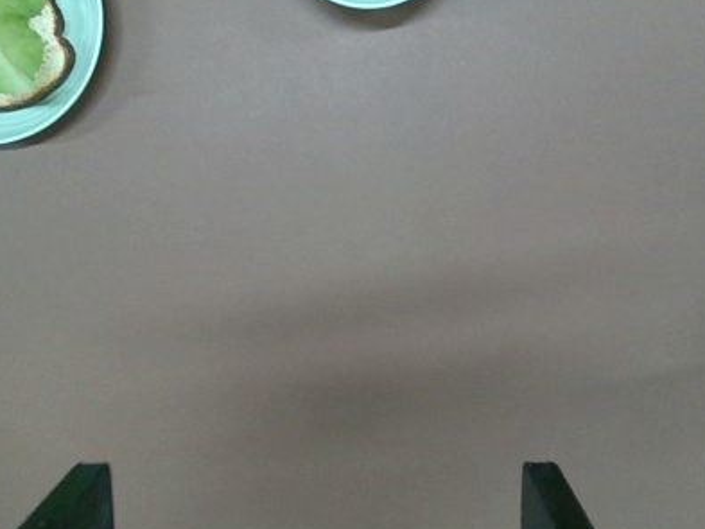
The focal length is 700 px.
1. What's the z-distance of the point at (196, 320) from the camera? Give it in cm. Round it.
58
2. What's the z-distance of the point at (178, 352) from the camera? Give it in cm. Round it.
59
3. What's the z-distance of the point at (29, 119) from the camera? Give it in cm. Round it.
54
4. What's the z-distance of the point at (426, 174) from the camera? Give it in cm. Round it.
55
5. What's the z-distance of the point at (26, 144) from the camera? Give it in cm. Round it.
56
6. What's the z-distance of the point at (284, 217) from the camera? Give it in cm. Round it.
56
